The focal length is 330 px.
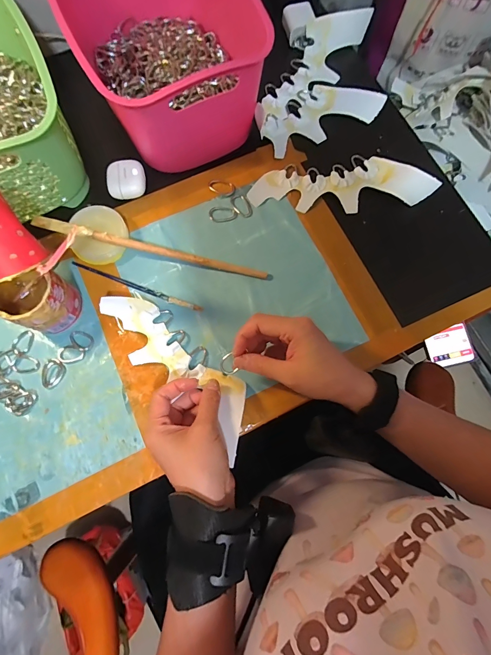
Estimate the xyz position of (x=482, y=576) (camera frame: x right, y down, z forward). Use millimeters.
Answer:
(141, 148, 196)

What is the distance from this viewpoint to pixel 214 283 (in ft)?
1.32

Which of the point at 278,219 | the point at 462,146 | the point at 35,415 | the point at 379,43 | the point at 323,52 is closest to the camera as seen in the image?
the point at 35,415

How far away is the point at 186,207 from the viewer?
42.6 cm

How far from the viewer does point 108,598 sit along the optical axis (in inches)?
15.69

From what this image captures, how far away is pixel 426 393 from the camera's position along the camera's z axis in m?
0.47

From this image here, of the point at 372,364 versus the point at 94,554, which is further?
the point at 94,554

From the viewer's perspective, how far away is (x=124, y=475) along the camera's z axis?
0.35 meters

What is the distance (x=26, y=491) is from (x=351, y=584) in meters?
0.33

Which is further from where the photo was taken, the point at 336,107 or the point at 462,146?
the point at 462,146

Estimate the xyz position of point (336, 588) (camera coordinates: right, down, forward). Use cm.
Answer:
(5.9, 17.0, 21.4)

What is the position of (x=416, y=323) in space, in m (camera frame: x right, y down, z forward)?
(0.198, -0.004, 0.381)

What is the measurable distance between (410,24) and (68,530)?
1.46 metres

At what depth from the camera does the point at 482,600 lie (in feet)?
0.60

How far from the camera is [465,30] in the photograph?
22.11 inches

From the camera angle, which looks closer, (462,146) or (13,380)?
(13,380)

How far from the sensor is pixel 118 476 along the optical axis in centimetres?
35.1

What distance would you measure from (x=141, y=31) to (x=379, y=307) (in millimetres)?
480

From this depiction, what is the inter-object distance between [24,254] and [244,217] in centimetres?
24.6

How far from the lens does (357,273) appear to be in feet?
1.33

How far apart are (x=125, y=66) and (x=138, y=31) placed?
6.2 cm

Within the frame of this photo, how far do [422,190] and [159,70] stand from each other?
0.36m

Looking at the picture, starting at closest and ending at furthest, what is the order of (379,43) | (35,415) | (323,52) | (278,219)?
(35,415), (278,219), (323,52), (379,43)
